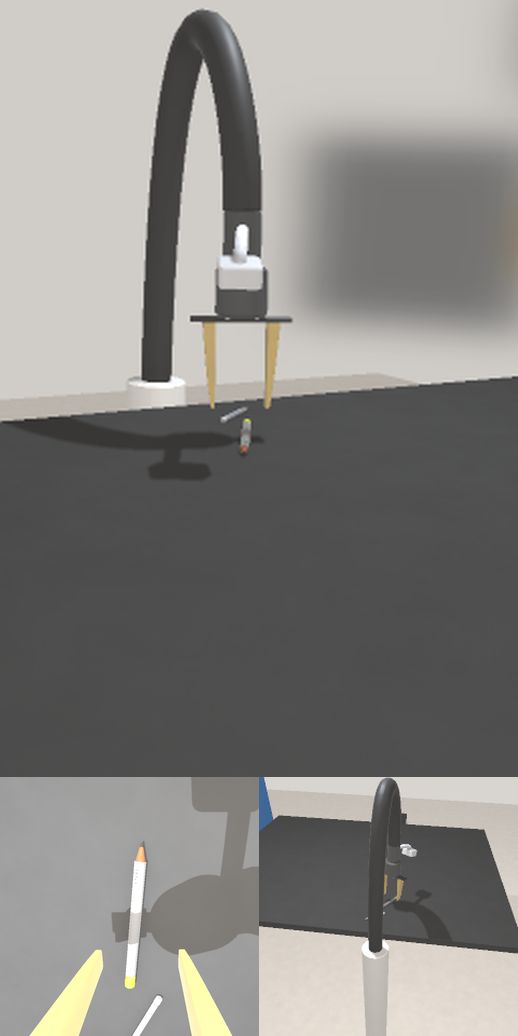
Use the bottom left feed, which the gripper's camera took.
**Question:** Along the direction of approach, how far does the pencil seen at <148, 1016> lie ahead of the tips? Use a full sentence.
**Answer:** The forward distance from the fingertips along the gripper's axis to the pencil seen at <148, 1016> is 2.8 cm.

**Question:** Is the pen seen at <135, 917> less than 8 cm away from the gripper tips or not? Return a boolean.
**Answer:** True

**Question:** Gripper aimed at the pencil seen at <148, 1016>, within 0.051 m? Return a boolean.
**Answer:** False

